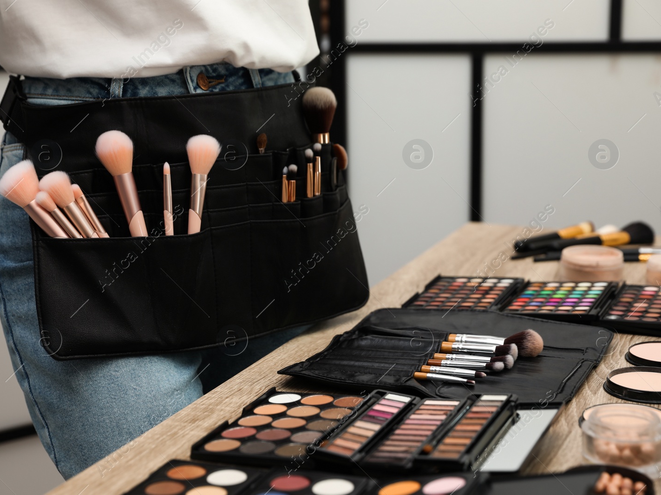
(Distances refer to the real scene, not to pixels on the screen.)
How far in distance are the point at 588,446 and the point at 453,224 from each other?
1881 millimetres

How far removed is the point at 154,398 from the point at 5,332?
20cm

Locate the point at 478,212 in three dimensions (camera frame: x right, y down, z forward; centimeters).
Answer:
(48, -11, 238)

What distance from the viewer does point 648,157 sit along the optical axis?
6.88 feet

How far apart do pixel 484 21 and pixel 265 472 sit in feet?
6.47

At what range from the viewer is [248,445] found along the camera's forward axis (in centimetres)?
60

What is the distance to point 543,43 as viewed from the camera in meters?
2.17

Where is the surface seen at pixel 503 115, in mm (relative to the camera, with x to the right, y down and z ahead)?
(541, -413, 2287)

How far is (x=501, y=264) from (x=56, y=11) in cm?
79

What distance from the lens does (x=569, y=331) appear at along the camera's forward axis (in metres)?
0.86

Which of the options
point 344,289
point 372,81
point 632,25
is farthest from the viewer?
point 372,81

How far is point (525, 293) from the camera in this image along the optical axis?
3.40 feet

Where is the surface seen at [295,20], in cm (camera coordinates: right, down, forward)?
(-4, -27, 88)

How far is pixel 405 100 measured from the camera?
7.91ft

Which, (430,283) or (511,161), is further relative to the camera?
(511,161)

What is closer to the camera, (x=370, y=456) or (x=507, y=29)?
(x=370, y=456)

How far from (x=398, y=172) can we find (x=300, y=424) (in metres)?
1.90

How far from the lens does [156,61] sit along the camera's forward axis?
76 centimetres

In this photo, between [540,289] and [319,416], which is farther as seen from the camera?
[540,289]

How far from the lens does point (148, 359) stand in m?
0.78

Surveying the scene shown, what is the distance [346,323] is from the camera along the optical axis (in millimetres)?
968

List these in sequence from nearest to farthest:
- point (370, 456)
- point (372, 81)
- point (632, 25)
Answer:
point (370, 456) < point (632, 25) < point (372, 81)

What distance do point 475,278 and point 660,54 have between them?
1298mm
